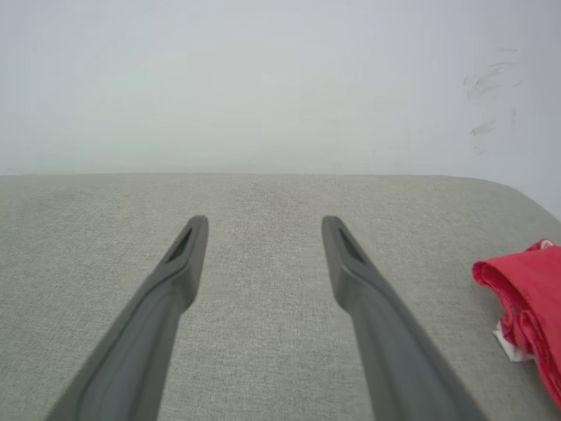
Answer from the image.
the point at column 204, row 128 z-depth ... 24.5 in.
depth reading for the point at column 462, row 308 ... 9.8 in.
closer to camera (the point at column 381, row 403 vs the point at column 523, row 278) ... The point at column 381, row 403.
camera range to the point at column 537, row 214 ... 15.2 in.
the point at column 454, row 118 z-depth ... 23.0 in.
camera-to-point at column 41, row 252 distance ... 11.7 in.
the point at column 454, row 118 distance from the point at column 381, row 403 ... 25.7 in.
